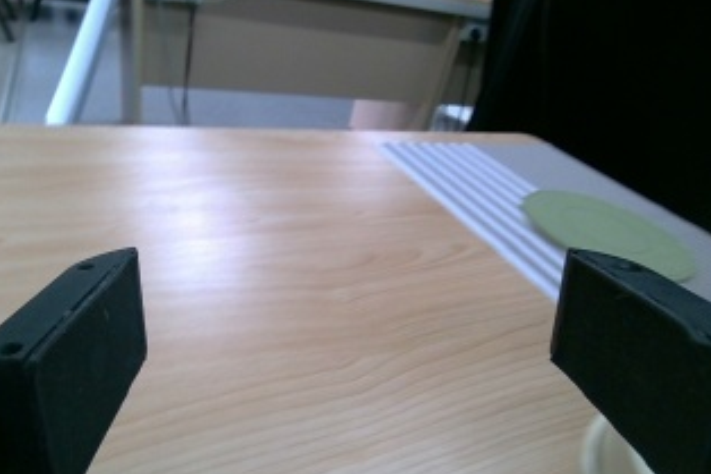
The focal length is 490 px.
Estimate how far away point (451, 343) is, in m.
0.310
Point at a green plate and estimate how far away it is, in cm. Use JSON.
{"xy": [583, 223], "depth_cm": 48.9}
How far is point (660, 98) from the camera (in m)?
1.111
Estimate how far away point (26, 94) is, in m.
2.103
